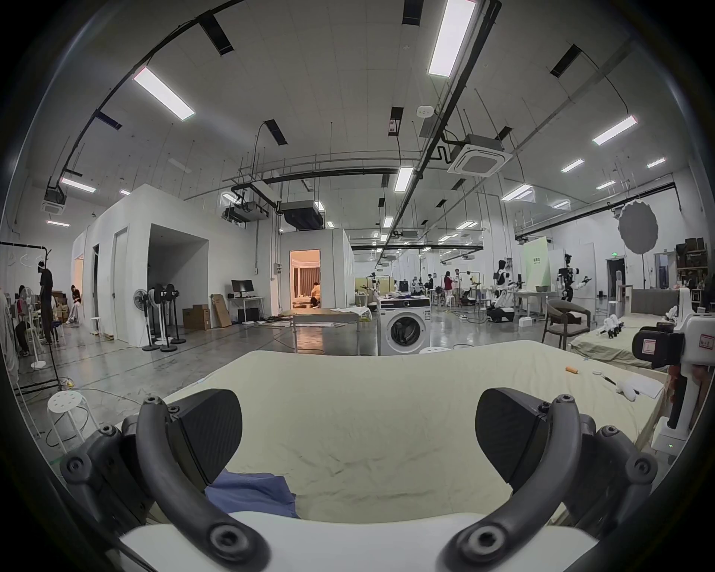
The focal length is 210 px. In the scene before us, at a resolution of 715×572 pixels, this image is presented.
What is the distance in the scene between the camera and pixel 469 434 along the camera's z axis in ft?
1.473

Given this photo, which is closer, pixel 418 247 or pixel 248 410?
pixel 248 410

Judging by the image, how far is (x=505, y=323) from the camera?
4316 mm

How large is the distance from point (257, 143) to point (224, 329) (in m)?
5.390

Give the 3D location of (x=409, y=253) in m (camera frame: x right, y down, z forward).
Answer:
(2.209, -1.404, 8.835)

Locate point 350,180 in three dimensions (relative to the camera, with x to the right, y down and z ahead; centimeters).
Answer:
(-29.8, -423.1, 774.7)

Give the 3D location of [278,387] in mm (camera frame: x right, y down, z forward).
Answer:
(-343, 434, 801)

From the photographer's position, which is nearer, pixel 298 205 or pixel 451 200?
pixel 298 205

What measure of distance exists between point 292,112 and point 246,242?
4339 mm

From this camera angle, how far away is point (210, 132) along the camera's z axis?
12.594 ft

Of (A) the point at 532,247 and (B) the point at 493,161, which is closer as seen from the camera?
(B) the point at 493,161

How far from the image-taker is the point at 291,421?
1.858 feet

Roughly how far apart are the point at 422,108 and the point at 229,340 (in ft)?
16.957

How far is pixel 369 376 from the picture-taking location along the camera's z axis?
945 millimetres

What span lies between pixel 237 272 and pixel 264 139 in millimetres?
4147

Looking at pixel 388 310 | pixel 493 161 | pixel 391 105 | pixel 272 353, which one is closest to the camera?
pixel 272 353

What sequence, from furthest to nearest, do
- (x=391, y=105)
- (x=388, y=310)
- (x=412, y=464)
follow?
(x=391, y=105)
(x=388, y=310)
(x=412, y=464)

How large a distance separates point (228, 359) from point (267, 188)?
12.930 ft

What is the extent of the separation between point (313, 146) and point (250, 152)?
6.679ft

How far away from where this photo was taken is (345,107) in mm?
3930

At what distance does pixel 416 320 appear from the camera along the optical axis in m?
2.365

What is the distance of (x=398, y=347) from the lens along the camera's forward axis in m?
2.331

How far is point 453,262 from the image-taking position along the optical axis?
8.825 metres
